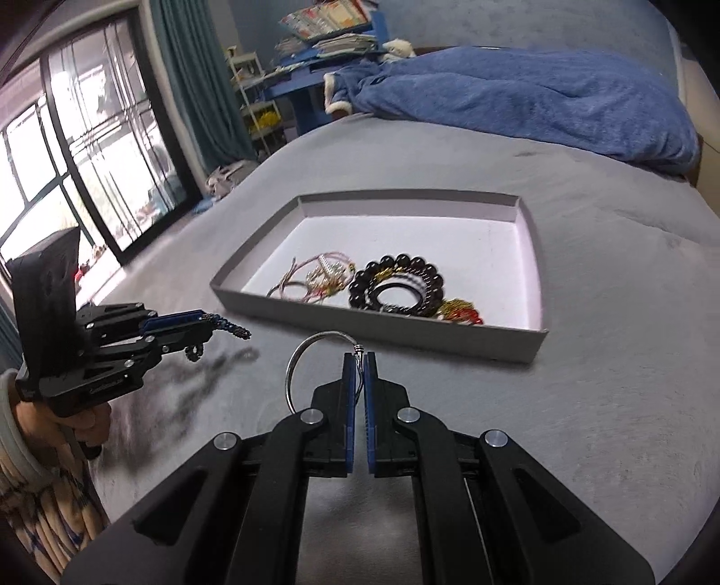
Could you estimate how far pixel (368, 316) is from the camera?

184 millimetres, roughly.

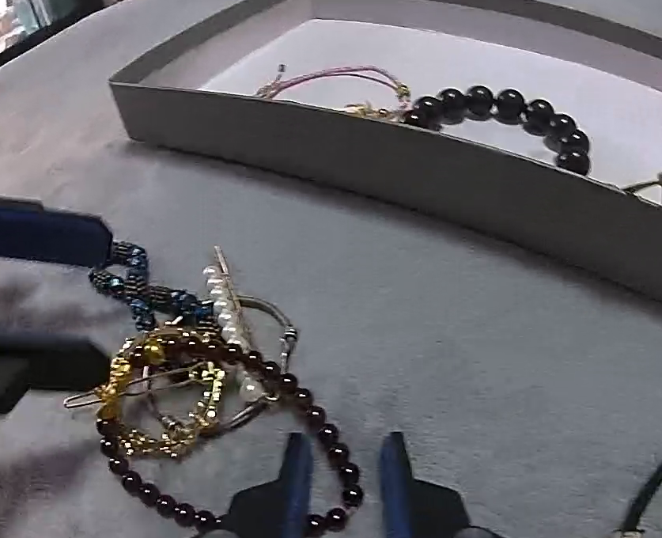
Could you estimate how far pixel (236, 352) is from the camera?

131 millimetres, roughly.

